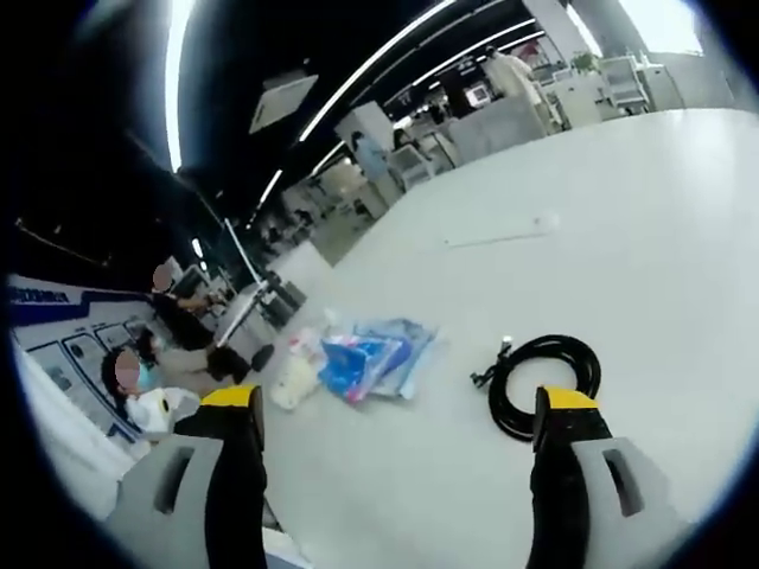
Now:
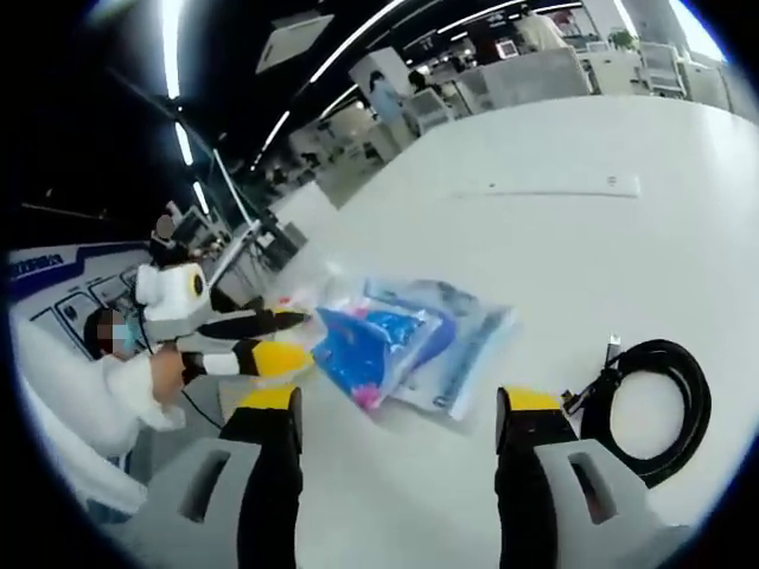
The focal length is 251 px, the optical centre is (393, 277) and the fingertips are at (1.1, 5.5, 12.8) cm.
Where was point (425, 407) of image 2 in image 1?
[388, 394]
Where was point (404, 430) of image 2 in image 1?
[374, 412]
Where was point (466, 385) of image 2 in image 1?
[410, 377]
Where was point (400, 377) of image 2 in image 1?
[375, 380]
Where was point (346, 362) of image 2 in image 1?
[341, 376]
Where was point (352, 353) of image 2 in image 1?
[345, 370]
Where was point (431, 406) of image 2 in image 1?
[392, 393]
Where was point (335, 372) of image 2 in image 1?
[333, 384]
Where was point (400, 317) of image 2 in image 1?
[376, 344]
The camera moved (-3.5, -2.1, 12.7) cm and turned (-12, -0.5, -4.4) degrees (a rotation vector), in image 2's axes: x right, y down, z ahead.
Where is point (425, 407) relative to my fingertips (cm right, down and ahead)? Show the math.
Match in image 1: (388, 394)
Lens distortion: small
Without the rotation = (388, 394) rotated by (12, 0.5, 4.4) degrees = (384, 334)
Disparity in y = 334 − 407 = -73 px
Pixels from centre = 334 − 277 = 57 px
Depth = (focal length × move down − pixels from centre × move ahead) ÷ disparity = (251 × (-2.1) − 57 × 12.7) ÷ (-73) = (-527.1 − 723.9) ÷ (-73) = -1251 ÷ (-73) = 17.1 cm
Right of the camera ≈ 2.4 cm
Down from the camera ≈ 9.9 cm
Offset = (right, down, depth) − fingertips = (2.4, 9.9, 17.1) − (1.1, 5.5, 12.8) = (1.3, 4.4, 4.3) cm
If I closed now, would that point be between the fingertips? no
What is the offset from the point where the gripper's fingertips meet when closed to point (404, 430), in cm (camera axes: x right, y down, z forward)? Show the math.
Match in image 1: (374, 412)
Lens distortion: noticeable, but triangulation still works here
Without the rotation = (374, 412) rotated by (12, 0.5, 4.4) degrees = (370, 349)
Disparity in y = 349 − 430 = -81 px
Pixels from centre = 349 − 277 = 72 px
Depth = (focal length × move down − pixels from centre × move ahead) ÷ disparity = (251 × (-2.1) − 72 × 12.7) ÷ (-81) = (-527.1 − 914.4) ÷ (-81) = -1441.5 ÷ (-81) = 17.8 cm
Right of the camera ≈ 0.9 cm
Down from the camera ≈ 12.6 cm
Offset = (right, down, depth) − fingertips = (0.9, 12.6, 17.8) − (1.1, 5.5, 12.8) = (-0.2, 7.1, 5.0) cm
If I closed now, would that point be between the fingertips? no
